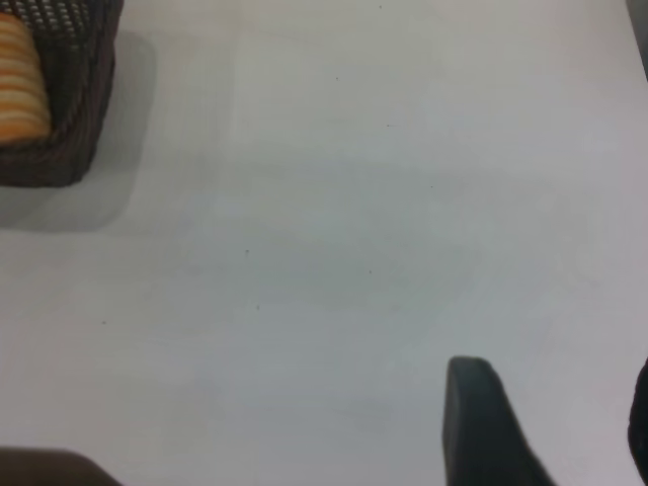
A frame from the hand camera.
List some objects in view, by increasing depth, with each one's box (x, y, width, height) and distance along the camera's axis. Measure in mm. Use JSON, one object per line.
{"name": "orange bread roll", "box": [0, 13, 51, 131], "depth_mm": 430}
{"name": "dark brown woven basket", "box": [0, 0, 124, 187], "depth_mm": 529}

